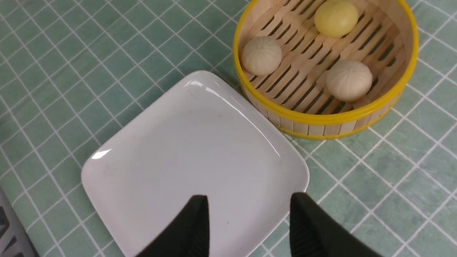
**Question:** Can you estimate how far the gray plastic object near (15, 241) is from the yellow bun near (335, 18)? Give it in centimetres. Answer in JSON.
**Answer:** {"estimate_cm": 52.4}

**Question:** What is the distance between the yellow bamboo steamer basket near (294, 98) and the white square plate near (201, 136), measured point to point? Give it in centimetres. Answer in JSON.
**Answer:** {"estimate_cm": 13.7}

